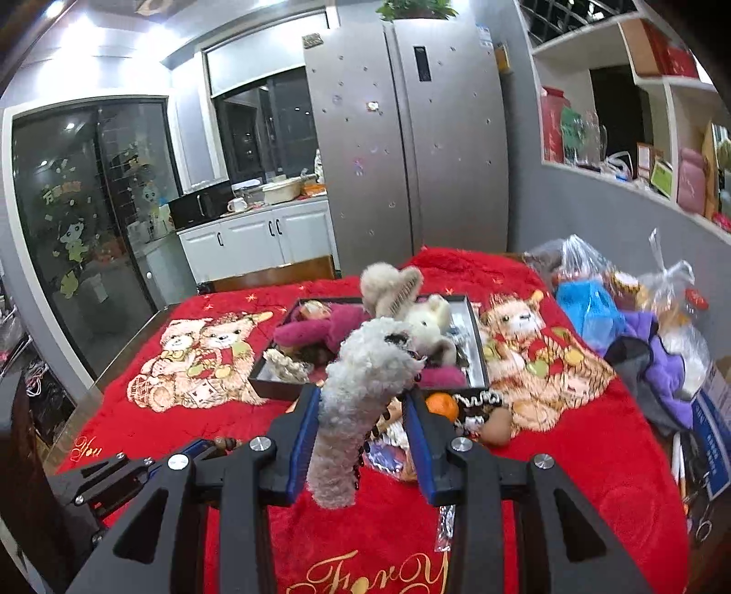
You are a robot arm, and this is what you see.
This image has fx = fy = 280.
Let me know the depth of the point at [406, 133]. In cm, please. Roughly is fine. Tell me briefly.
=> About 105 centimetres.
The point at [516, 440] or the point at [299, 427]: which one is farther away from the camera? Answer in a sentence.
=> My answer is the point at [516, 440].
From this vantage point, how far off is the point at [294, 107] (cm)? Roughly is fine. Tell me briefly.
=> Depth: 169 centimetres.
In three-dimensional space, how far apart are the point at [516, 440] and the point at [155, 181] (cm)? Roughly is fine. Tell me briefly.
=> Somewhere around 262 centimetres.
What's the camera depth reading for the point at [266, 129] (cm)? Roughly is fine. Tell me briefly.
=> About 182 centimetres from the camera.
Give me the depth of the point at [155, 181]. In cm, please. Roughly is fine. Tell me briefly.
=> 164 centimetres from the camera.
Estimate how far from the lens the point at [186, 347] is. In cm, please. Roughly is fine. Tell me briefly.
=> Approximately 50 centimetres.
